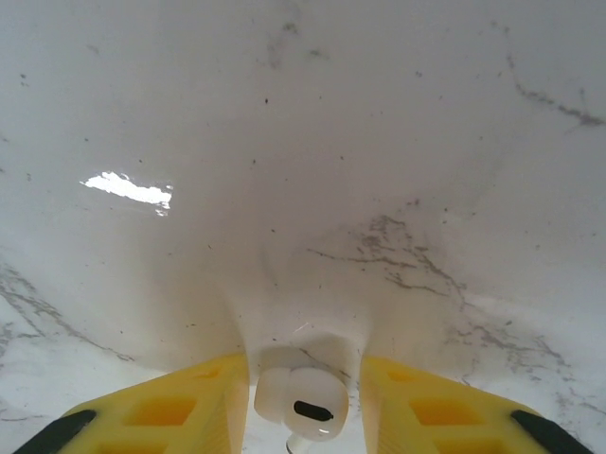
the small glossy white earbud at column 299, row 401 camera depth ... 8 centimeters
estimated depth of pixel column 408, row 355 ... 9 centimeters
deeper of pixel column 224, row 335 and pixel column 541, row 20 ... Pixel column 224, row 335
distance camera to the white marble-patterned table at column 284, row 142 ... 6 centimeters
